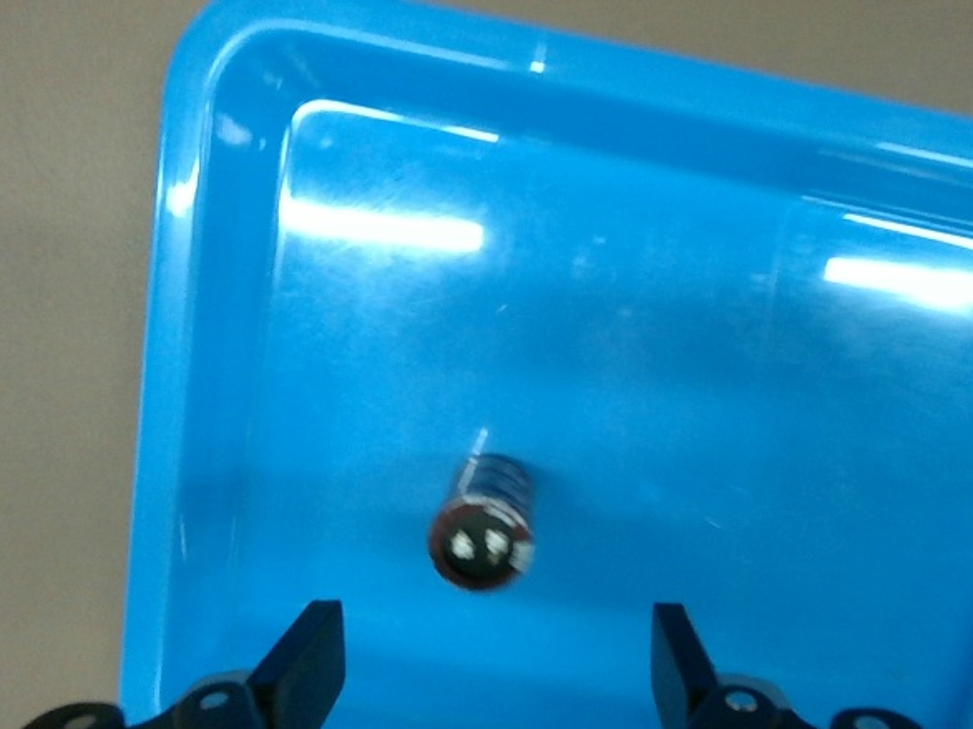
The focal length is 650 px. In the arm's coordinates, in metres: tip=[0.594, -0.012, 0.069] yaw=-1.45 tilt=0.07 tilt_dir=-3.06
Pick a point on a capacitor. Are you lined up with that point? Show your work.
Capacitor: pixel (482, 547)
Going straight down, the gripper lands at: (502, 599)
Error right in the picture ~ -0.006 m
Error up in the picture ~ 0.017 m
Picture right, in the arm's axes = (cos(yaw), sin(yaw)) = (cos(-1.45), sin(-1.45)) = (0.121, -0.993)
Picture up, in the arm's axes = (-sin(yaw), cos(yaw)) = (0.993, 0.121)
Move = error right * picture right + error up * picture up = -0.006 * (0.121, -0.993) + 0.017 * (0.993, 0.121) = (0.016, 0.008) m
Goal = tip + move = (0.594, -0.012) + (0.016, 0.008) = (0.610, -0.004) m
Distance to move = sqrt(0.016**2 + 0.008**2) = 0.018 m
Lined up (within 0.02 m)? 0.018 < 0.02, so yes
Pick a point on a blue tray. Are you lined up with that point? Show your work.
Blue tray: pixel (751, 308)
Going straight down, the gripper lands at: (502, 599)
Error right in the picture ~ 0.086 m
Error up in the picture ~ 0.084 m
Picture right, in the arm's axes = (cos(yaw), sin(yaw)) = (cos(-1.45), sin(-1.45)) = (0.121, -0.993)
Picture up, in the arm's axes = (-sin(yaw), cos(yaw)) = (0.993, 0.121)
Move = error right * picture right + error up * picture up = 0.086 * (0.121, -0.993) + 0.084 * (0.993, 0.121) = (0.094, -0.075) m
Goal = tip + move = (0.594, -0.012) + (0.094, -0.075) = (0.688, -0.087) m
Distance to move = sqrt(0.094**2 + (-0.075)**2) = 0.120 m
Lined up (within 0.02 m)? 0.120 >= 0.02, so no
